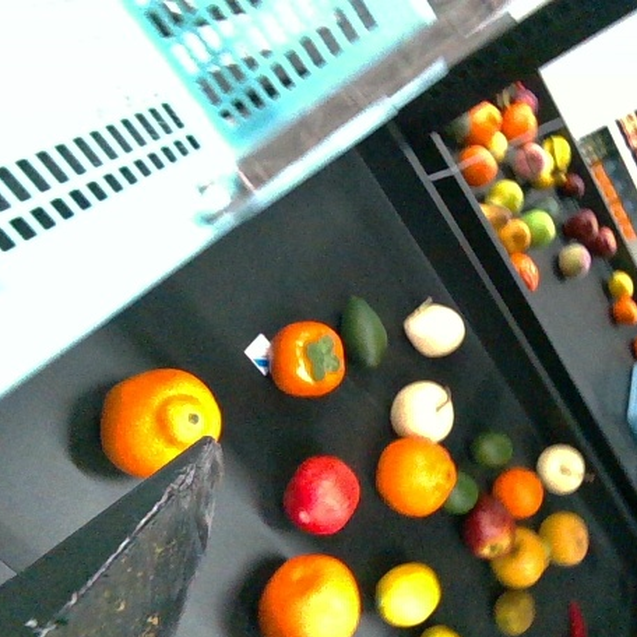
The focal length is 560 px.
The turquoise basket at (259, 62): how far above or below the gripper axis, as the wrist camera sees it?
Shift 4.4cm up to line up.

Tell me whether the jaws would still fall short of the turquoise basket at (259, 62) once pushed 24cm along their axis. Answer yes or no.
Yes.

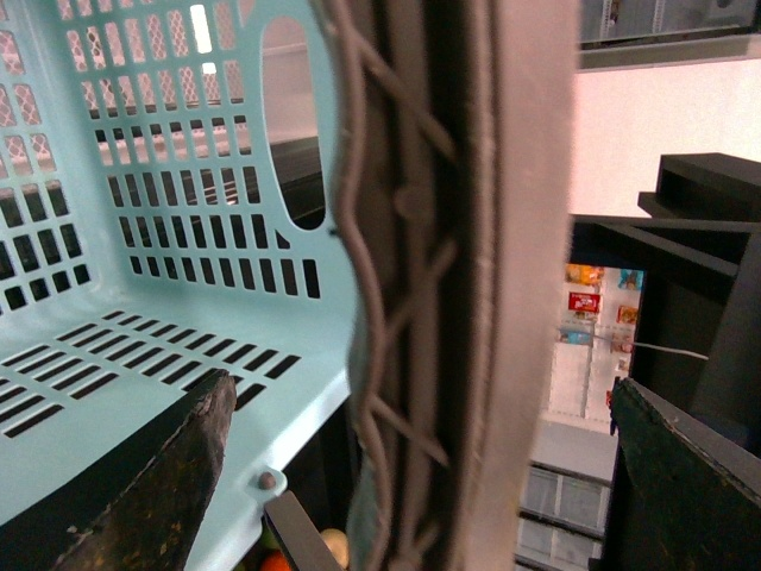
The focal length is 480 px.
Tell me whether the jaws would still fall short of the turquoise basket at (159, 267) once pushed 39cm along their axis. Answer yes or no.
No.

